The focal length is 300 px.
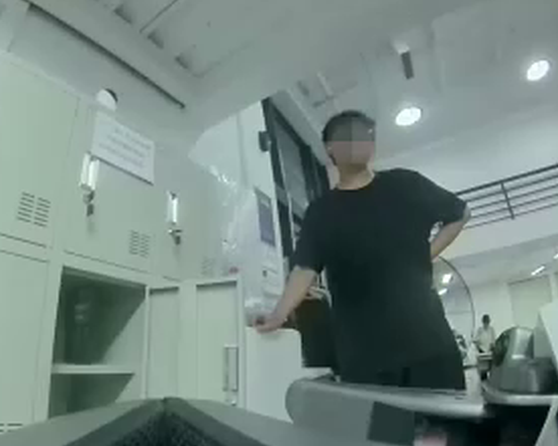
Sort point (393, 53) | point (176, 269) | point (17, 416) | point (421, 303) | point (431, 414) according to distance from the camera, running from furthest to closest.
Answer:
point (393, 53) → point (421, 303) → point (176, 269) → point (17, 416) → point (431, 414)

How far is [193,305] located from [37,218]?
1.346 ft

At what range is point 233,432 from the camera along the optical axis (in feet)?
0.255

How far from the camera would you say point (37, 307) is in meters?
0.445

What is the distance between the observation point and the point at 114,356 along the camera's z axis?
0.734 metres

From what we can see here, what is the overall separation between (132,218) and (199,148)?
1.460 m

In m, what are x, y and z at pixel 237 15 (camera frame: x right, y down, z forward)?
(-0.171, -1.282, 1.729)

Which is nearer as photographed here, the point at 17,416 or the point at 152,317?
the point at 17,416

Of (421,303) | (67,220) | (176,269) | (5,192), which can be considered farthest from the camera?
(421,303)

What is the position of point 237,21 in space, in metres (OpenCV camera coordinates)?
(-0.179, -1.267, 1.770)

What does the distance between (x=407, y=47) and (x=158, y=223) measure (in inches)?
208.92

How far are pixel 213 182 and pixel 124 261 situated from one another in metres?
0.566

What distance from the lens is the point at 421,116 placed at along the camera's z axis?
20.020ft

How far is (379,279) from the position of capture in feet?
3.564

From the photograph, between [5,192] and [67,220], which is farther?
[67,220]

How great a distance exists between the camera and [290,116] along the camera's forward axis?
17.125 feet

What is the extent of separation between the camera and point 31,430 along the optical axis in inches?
2.15

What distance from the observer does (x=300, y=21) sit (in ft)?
5.794

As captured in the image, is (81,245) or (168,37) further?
(168,37)

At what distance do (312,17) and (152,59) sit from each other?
994mm

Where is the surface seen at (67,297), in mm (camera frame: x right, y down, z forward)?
(-495, 180, 594)

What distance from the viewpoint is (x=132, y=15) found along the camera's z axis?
5.025 ft

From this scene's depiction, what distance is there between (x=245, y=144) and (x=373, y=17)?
153.2cm
